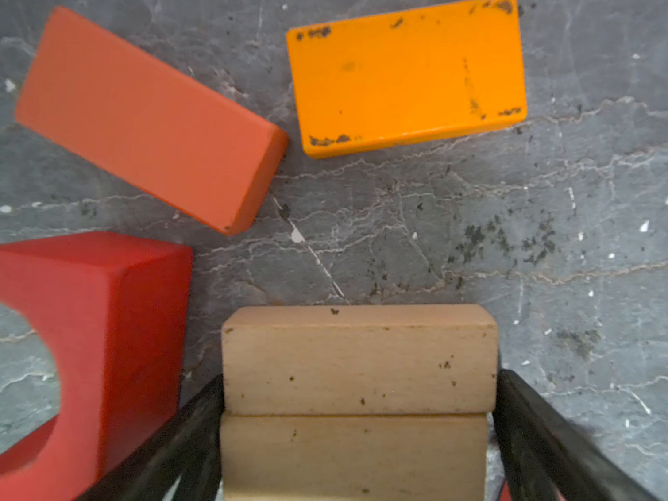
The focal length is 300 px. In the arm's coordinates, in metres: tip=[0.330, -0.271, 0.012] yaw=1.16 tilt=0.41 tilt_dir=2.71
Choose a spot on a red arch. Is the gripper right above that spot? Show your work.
Red arch: at (92, 341)
Spot straight below the gripper: (362, 395)
Error right in the picture ≈ -0.059 m
Error up in the picture ≈ 0.029 m
Picture right, in the arm's axes = (cos(yaw), sin(yaw)) = (cos(1.16), sin(1.16)) = (0.399, 0.917)
Picture up, in the arm's axes = (-sin(yaw), cos(yaw)) = (-0.917, 0.399)
Move = error right × picture right + error up × picture up = -0.059 × (0.399, 0.917) + 0.029 × (-0.917, 0.399) = (-0.050, -0.043) m
Goal = tip + move = (0.330, -0.271) + (-0.050, -0.043) = (0.280, -0.314) m
Distance to move = √((-0.050)² + (-0.043)²) = 0.066 m
Lined up (within 0.02 m)? 0.066 ≥ 0.02, so no
